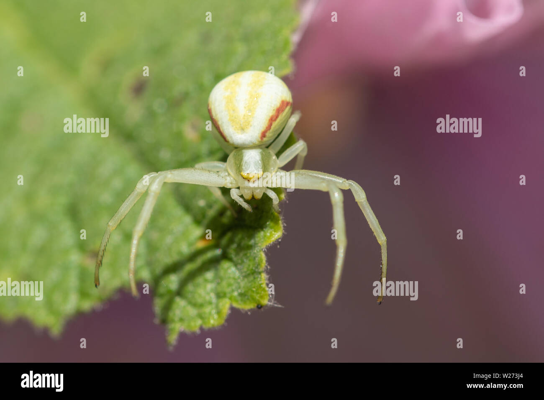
Please tell me the depth of the crab spider at (247, 164) as seen from the camera. In millimeters, please. Just the number. 53
What width must the gripper clear to close on the crab spider at (247, 164)? In millimeters, please. Just the number. 16
